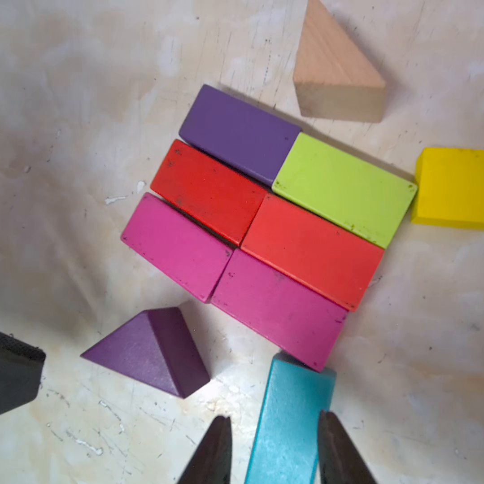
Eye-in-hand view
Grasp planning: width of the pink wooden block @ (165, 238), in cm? Around 3 cm.
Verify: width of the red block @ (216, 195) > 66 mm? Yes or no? No.
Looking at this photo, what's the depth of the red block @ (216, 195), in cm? Around 15 cm.
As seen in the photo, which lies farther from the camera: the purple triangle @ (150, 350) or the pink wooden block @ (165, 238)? The pink wooden block.
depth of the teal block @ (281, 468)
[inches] Around 5 in.
